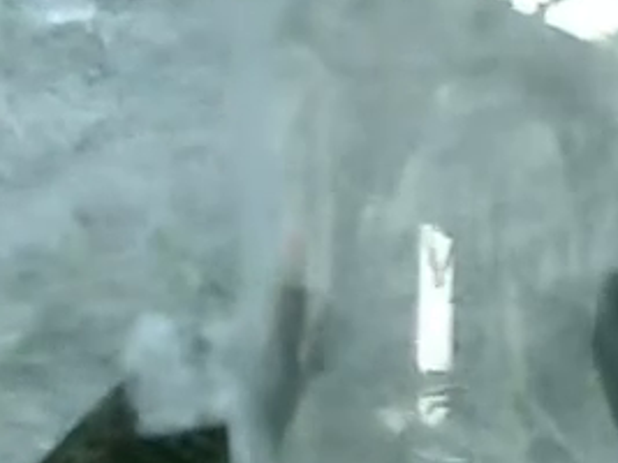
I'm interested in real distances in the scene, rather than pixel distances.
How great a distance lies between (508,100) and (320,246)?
2.6cm

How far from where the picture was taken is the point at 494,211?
0.106 meters

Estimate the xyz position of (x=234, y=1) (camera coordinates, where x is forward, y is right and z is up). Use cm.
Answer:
(10.8, -0.8, 2.4)

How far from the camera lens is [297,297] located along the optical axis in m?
0.116

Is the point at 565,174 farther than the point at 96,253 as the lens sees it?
No

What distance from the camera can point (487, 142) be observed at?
103 millimetres

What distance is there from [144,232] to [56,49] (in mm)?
23

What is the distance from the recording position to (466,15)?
0.320ft

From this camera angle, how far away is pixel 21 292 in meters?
0.129

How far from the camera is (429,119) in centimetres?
10.3

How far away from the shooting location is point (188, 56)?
112 millimetres

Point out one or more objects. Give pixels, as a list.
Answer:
- clear spray bottle (482, 26)

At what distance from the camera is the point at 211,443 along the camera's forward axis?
0.103m

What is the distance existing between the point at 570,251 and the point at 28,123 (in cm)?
6.0

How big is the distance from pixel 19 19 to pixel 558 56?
0.184ft

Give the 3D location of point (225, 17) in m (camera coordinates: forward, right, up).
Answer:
(0.109, -0.009, 0.022)
